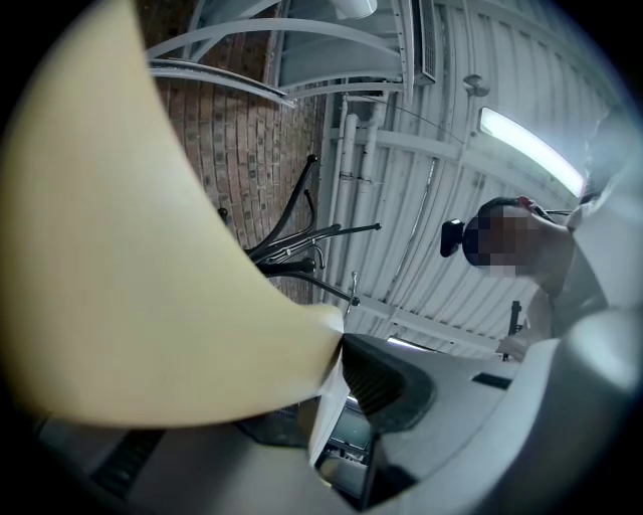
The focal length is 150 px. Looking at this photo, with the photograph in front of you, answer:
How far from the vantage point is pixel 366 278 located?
200.4cm

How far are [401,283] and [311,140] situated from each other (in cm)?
181.6

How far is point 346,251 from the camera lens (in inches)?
61.85

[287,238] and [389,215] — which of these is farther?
[389,215]

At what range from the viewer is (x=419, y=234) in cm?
143.7

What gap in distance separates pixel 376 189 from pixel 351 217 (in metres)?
0.45

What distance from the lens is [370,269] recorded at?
191.4 centimetres

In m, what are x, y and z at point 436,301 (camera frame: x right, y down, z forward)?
(1.473, 0.543, 1.665)

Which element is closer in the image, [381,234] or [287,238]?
[287,238]

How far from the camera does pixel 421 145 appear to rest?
0.93 metres

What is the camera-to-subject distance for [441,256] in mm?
1419

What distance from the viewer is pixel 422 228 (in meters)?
1.40

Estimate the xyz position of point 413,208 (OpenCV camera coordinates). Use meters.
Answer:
(0.916, -0.517, 1.364)

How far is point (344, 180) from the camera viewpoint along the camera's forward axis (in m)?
1.16

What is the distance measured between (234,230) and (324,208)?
943 millimetres

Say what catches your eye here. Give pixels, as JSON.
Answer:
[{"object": "wooden hanger", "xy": [152, 263]}]

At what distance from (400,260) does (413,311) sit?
835 mm

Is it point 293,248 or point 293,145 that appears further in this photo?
point 293,145
